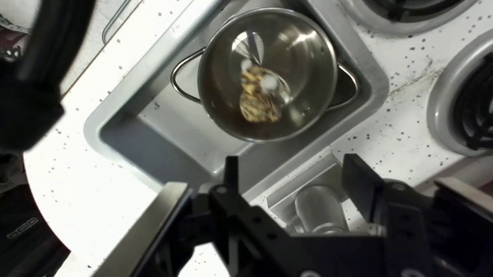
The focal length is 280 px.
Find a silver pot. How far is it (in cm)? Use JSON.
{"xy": [271, 35], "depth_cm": 23.8}
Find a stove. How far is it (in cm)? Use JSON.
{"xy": [461, 96], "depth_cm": 25.8}
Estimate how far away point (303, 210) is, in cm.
30.5
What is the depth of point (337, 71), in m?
0.25
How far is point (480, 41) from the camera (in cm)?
24.0
